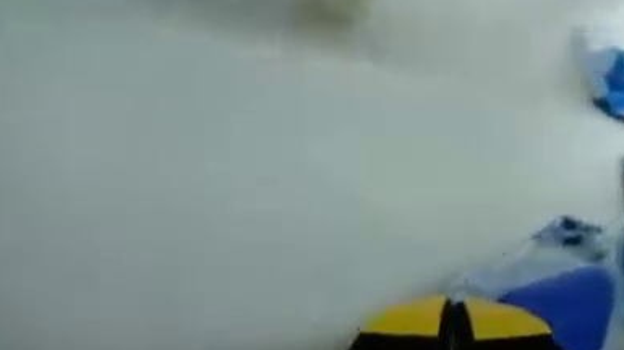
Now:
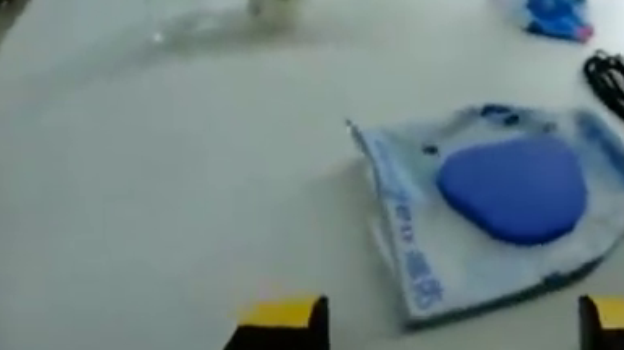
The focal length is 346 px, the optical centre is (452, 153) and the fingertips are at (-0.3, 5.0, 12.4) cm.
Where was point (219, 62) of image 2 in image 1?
[251, 44]
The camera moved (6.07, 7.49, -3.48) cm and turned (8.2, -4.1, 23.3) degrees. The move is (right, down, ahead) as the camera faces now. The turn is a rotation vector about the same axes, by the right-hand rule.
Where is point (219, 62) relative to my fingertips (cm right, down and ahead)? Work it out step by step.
In image 1: (251, 44)
Lens distortion: too large to triangulate
Estimated depth ≈ 20.0 cm
Right of the camera ≈ -16.6 cm
Down from the camera ≈ -6.5 cm
From the fingertips = (right, down, depth) - fingertips = (-16.6, -6.5, 20.0) - (-0.3, 5.0, 12.4) = (-16.3, -11.5, 7.6) cm
Would the fingertips close on that exact spot? no
